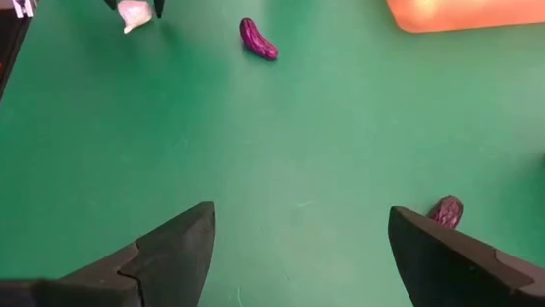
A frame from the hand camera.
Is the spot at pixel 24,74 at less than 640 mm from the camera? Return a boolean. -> true
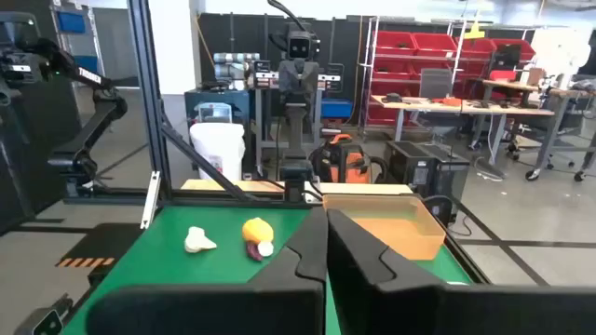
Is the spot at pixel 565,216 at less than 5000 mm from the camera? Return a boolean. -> true
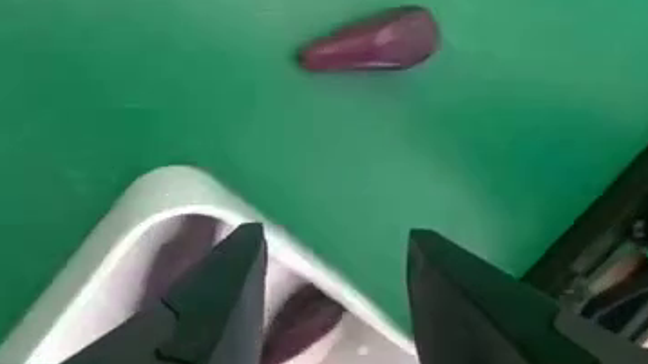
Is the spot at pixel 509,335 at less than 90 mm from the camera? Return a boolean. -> true
